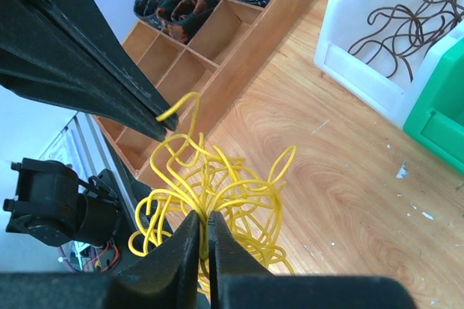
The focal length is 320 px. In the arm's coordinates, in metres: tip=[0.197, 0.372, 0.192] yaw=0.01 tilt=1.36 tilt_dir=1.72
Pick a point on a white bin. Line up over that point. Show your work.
White bin: at (391, 95)
Where the gripper would land: (323, 273)
Gap right in the picture ≈ 0.088 m
Gap up in the picture ≈ 0.129 m
Picture right, in the arm's axes = (cos(yaw), sin(yaw)) = (cos(0.01), sin(0.01)) = (1.000, 0.010)
Picture up, in the arm's axes = (-sin(yaw), cos(yaw)) = (-0.010, 1.000)
Move = gap right × picture right + gap up × picture up = 0.088 × (1.000, 0.010) + 0.129 × (-0.010, 1.000) = (0.087, 0.130) m
Goal = tip + move = (0.197, 0.372) + (0.087, 0.130) = (0.284, 0.502) m
Length of the move = √(0.087² + 0.130²) = 0.156 m
Lined up before the move (within 0.02 m)? 0.156 ≥ 0.02, so no
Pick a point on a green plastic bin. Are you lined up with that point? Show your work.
Green plastic bin: at (447, 126)
Where the gripper would land: (323, 273)
Gap right in the picture ≈ 0.117 m
Gap up in the picture ≈ 0.086 m
Picture right, in the arm's axes = (cos(yaw), sin(yaw)) = (cos(0.01), sin(0.01)) = (1.000, 0.010)
Picture up, in the arm's axes = (-sin(yaw), cos(yaw)) = (-0.010, 1.000)
Move = gap right × picture right + gap up × picture up = 0.117 × (1.000, 0.010) + 0.086 × (-0.010, 1.000) = (0.116, 0.087) m
Goal = tip + move = (0.197, 0.372) + (0.116, 0.087) = (0.313, 0.459) m
Length of the move = √(0.116² + 0.087²) = 0.145 m
Lined up (within 0.02 m)? 0.145 ≥ 0.02, so no
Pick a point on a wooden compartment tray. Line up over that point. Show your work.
Wooden compartment tray: at (210, 66)
Where the gripper would land: (323, 273)
Gap right in the picture ≈ -0.100 m
Gap up in the picture ≈ 0.267 m
Picture right, in the arm's axes = (cos(yaw), sin(yaw)) = (cos(0.01), sin(0.01)) = (1.000, 0.010)
Picture up, in the arm's axes = (-sin(yaw), cos(yaw)) = (-0.010, 1.000)
Move = gap right × picture right + gap up × picture up = -0.100 × (1.000, 0.010) + 0.267 × (-0.010, 1.000) = (-0.103, 0.266) m
Goal = tip + move = (0.197, 0.372) + (-0.103, 0.266) = (0.094, 0.638) m
Length of the move = √((-0.103)² + 0.266²) = 0.285 m
Lined up before the move (within 0.02 m)? 0.285 ≥ 0.02, so no
